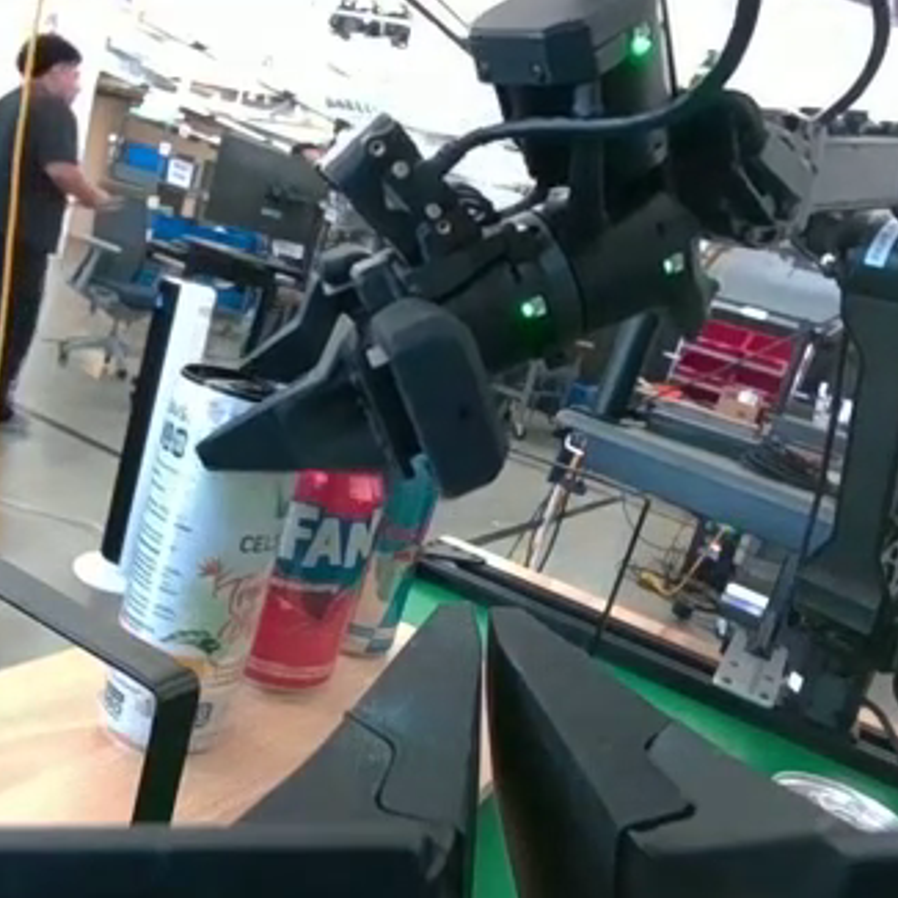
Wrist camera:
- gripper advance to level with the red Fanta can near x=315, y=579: 282 mm
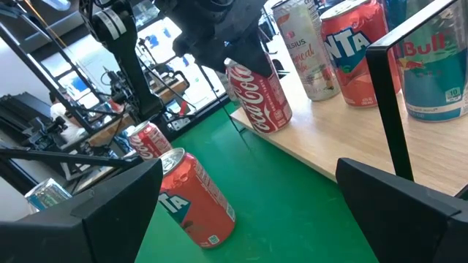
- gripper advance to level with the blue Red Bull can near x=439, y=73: 109 mm
